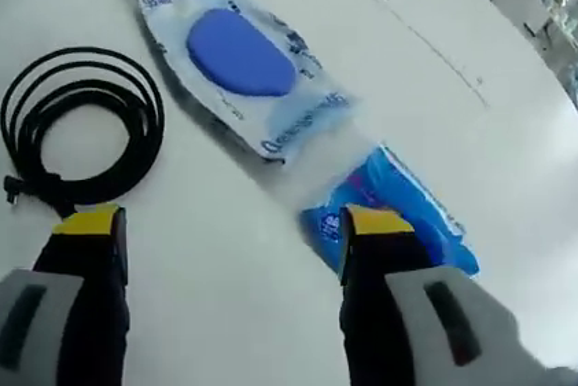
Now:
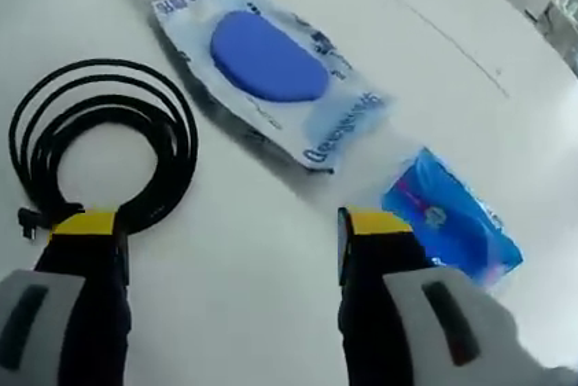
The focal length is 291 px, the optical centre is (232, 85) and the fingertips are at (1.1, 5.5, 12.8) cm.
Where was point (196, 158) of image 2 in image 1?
[161, 138]
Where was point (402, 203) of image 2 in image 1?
[357, 200]
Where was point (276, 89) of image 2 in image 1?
[244, 84]
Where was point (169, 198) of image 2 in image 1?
[136, 173]
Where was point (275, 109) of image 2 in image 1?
[240, 101]
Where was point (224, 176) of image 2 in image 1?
[188, 159]
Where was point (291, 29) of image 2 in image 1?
[268, 28]
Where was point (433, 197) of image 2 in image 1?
[383, 195]
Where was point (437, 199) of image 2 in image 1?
[387, 198]
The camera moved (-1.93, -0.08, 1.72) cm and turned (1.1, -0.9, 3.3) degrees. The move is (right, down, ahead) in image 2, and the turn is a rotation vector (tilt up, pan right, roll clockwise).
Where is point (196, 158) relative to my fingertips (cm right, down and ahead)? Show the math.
Match in image 1: (161, 138)
Lens distortion: small
Without the rotation = (161, 138) rotated by (-1.1, 0.9, -3.3) degrees = (169, 147)
Parallax in x = 169 − 196 = -27 px
Pixels from centre = 169 − 232 = -63 px
Depth = (focal length × move right − pixels from centre × move ahead) / parallax = (291 × (-1.93) − (-63) × 1.72) / (-27) = (-561.63 − (-108.36)) / (-27) = -453.27 / (-27) = 16.8 cm
Right of the camera = (x − centre x) × depth / focal length = (196 − 232) × 16.8 / 291 = -2.1 cm
Down from the camera = (y − centre y) × depth / focal length = (158 − 85) × 16.8 / 291 = 4.2 cm
Offset = (right, down, depth) − fingertips = (-2.1, 4.2, 16.8) − (1.1, 5.5, 12.8) = (-3.2, -1.3, 4.0) cm
Between the fingers? no
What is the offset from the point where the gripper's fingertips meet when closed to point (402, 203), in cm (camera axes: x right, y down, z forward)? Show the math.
Match in image 1: (357, 200)
Lens distortion: too large to triangulate
Estimated depth ≈ 14.7 cm
Right of the camera ≈ 10.6 cm
Down from the camera ≈ 7.3 cm
Offset = (right, down, depth) − fingertips = (10.6, 7.3, 14.7) − (1.1, 5.5, 12.8) = (9.5, 1.8, 1.9) cm
Between the fingers? no
